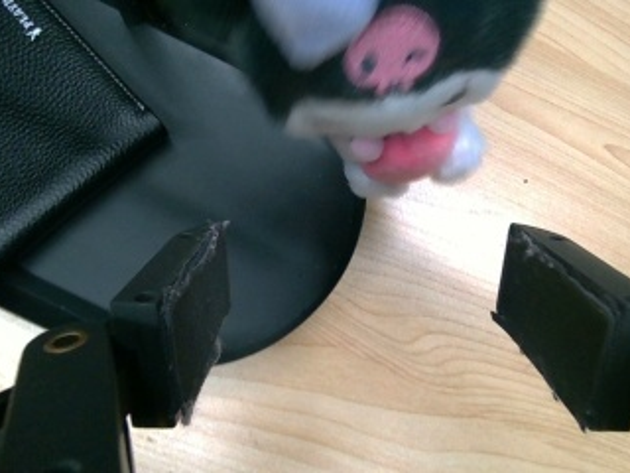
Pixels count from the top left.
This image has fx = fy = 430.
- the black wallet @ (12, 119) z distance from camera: 18 cm
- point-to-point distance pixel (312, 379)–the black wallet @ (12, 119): 17 cm
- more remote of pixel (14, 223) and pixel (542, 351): pixel (14, 223)
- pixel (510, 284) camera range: 10 cm
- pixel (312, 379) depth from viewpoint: 20 cm
